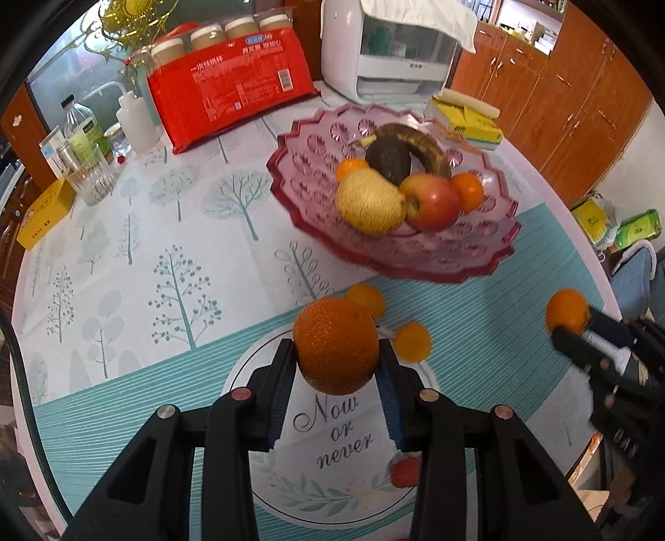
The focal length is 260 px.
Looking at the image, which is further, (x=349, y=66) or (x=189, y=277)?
(x=349, y=66)

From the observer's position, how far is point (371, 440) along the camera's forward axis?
189 millimetres

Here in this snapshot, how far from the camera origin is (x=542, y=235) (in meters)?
0.304

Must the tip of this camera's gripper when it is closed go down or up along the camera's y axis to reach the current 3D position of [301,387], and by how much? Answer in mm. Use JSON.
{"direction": "down", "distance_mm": 56}

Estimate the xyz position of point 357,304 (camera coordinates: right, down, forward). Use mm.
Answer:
(12, 10, 113)

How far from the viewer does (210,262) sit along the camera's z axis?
0.252 m

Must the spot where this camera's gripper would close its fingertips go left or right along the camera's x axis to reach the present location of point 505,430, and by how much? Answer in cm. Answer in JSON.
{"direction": "right", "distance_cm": 5.3}

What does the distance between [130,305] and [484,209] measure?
16.73 inches

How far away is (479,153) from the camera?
26.8 centimetres

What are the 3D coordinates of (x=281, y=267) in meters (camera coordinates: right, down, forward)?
(-0.050, -0.015, 0.254)

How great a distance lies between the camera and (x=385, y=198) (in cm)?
21.7

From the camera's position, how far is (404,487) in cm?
15.5

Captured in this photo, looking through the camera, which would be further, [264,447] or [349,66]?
[349,66]

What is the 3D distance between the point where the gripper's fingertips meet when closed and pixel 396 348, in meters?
0.099

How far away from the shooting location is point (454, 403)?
7.0cm

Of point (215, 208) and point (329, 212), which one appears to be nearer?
point (329, 212)

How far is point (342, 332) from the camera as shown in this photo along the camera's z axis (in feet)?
0.329

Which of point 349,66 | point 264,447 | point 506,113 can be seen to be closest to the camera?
point 264,447

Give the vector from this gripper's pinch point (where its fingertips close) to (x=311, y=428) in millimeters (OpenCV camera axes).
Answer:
(-16, 89, 61)

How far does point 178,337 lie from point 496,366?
1.072 ft

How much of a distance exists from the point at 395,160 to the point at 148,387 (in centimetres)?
36.1

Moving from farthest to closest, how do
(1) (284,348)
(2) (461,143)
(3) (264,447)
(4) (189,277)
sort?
(2) (461,143)
(4) (189,277)
(1) (284,348)
(3) (264,447)

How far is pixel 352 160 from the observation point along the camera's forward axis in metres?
0.264

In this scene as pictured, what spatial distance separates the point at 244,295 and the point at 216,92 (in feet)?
1.068

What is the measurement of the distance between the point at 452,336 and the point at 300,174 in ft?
0.754

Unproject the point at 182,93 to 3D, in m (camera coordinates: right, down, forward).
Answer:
(-0.223, -0.283, 0.257)

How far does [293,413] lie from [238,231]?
0.650ft
